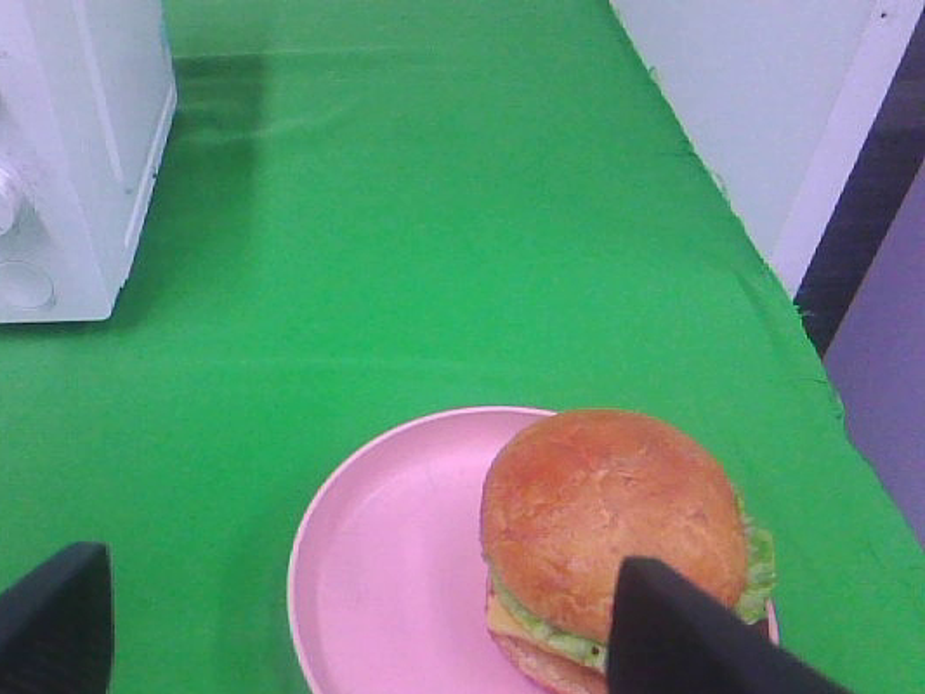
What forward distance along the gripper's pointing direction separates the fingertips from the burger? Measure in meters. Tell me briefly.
Approx. 0.180 m.
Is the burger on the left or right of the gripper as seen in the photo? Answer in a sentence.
That's right.
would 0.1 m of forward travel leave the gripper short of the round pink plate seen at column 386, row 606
Yes.
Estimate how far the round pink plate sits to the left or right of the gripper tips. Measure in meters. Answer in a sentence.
I'd say 0.012 m to the right.
